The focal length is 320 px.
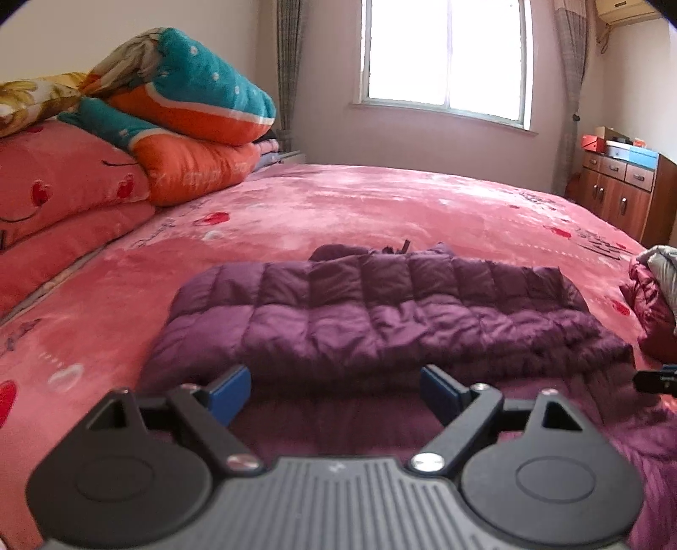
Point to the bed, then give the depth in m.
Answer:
[381, 203], 0.738 m

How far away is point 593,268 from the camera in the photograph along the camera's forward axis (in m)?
0.465

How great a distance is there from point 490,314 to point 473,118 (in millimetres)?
2296

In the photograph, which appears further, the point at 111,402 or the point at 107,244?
the point at 107,244

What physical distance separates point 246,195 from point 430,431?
2.547ft

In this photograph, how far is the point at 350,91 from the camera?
6.729 ft

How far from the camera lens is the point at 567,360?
22.9 centimetres

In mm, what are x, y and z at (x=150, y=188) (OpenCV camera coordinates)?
(-404, -233, 571)

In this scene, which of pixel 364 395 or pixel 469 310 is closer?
pixel 364 395

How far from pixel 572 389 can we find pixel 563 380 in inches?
0.51

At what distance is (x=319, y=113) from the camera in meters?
2.183

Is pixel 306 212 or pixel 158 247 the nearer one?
pixel 158 247

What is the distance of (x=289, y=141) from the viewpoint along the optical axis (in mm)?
2210

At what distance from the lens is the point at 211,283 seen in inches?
11.49

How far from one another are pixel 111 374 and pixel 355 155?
2.368m

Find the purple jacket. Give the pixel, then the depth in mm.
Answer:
(372, 313), 250 mm

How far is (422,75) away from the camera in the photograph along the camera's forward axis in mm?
1902

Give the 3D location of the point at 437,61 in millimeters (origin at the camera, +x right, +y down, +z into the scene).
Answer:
(766, -1777, 1811)

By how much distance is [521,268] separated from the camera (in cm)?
30.9
